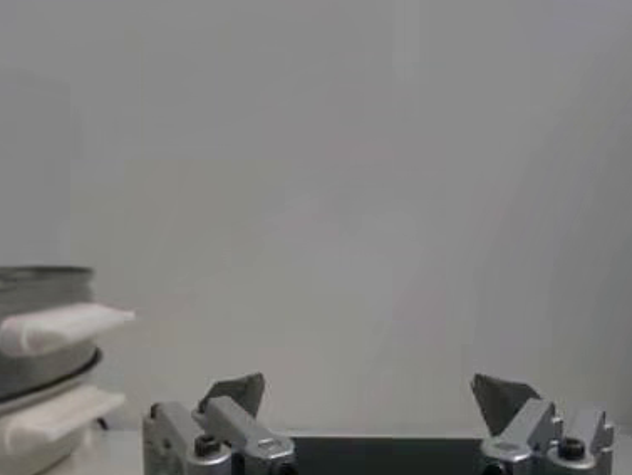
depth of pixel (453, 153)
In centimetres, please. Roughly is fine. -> 62 centimetres.
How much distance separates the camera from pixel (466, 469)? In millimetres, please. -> 149 millimetres.
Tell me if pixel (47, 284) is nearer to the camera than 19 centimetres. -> Nope.
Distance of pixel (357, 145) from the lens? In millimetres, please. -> 645 millimetres.
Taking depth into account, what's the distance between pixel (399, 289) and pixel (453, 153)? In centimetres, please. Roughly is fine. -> 17 centimetres.
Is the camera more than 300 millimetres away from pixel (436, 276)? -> Yep.
